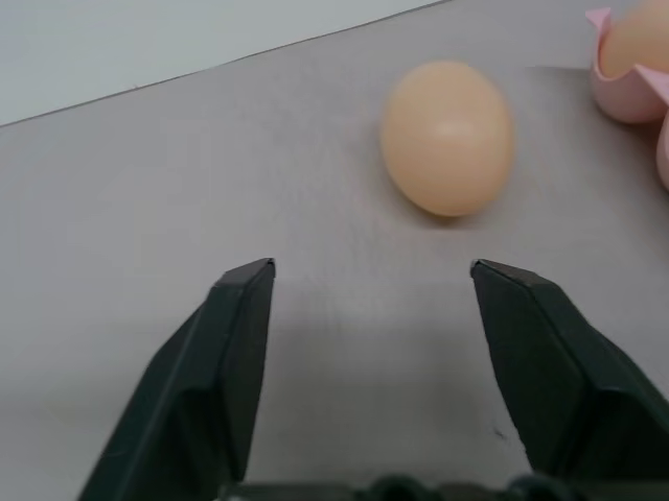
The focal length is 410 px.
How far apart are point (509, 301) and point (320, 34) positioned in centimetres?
14.5

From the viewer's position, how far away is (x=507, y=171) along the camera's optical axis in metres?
0.112

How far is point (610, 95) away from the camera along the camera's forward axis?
0.148 meters

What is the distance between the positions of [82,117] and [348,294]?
11.4 cm

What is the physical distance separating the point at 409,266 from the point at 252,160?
0.063m

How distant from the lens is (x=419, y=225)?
0.128 meters

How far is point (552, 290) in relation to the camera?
0.077 meters

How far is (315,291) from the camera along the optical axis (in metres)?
0.113

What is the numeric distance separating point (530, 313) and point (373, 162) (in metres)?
0.081

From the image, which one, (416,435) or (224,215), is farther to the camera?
(224,215)

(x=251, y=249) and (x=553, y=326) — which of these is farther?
(x=251, y=249)

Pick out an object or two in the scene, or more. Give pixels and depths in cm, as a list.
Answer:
- egg (446, 138): 10.8 cm

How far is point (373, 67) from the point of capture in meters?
0.166

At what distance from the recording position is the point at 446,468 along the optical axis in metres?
0.087

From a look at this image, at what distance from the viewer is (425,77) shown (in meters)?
0.115

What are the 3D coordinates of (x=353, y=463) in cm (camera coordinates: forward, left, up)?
(8.9, -0.4, -4.6)

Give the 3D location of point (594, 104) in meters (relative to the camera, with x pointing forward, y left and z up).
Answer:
(0.161, -0.103, 0.059)

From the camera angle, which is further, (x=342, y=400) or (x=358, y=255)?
(x=358, y=255)
